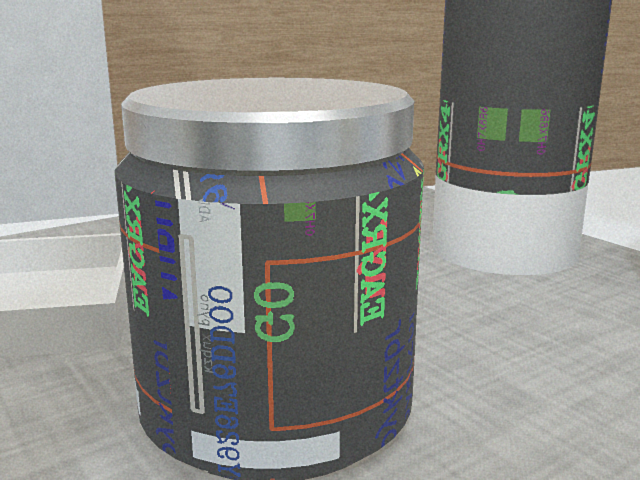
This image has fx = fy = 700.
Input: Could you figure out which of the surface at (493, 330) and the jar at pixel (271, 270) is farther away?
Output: surface at (493, 330)
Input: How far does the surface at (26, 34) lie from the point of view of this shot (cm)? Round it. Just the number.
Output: 118
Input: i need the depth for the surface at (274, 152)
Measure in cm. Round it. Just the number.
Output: 16
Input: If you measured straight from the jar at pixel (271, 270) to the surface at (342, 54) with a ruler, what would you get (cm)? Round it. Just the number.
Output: 259
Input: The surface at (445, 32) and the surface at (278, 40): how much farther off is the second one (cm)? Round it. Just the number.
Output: 225
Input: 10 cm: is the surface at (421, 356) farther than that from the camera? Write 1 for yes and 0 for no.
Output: 1
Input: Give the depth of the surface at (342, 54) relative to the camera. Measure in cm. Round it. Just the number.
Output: 265
